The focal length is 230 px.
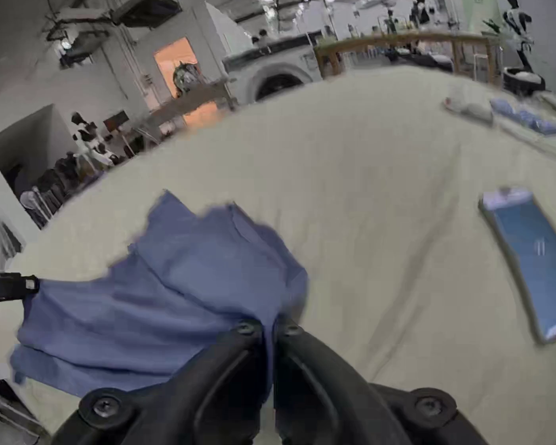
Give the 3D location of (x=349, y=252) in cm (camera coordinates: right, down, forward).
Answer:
(6.4, 2.7, 19.3)

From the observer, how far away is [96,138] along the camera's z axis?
294.0 cm

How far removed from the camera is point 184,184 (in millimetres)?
438

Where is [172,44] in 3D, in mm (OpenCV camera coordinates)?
(-2860, -4954, 4480)

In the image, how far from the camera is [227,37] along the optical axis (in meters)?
5.054

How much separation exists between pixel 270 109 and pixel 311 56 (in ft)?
2.783

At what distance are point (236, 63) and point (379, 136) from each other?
4.302 ft

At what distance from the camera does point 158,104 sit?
5.302m

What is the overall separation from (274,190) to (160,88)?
7110mm

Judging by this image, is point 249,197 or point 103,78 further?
point 103,78

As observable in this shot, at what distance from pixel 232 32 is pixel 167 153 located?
25.189 ft

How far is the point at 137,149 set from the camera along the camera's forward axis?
479.6 cm

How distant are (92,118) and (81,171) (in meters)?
1.467

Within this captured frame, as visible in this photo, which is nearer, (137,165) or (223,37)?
(137,165)

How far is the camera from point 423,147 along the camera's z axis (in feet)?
0.868

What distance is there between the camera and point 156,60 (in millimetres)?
4706

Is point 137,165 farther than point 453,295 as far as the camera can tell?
Yes

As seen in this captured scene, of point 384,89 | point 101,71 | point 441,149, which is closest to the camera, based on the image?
point 441,149

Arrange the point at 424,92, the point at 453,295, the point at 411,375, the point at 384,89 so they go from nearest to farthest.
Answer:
the point at 411,375 < the point at 453,295 < the point at 424,92 < the point at 384,89

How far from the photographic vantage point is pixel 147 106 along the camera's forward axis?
492.2 centimetres

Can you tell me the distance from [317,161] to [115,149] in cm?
618.2

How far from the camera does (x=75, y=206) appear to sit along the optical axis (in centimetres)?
78.0

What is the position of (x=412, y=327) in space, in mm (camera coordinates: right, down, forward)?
(93, 73, 128)
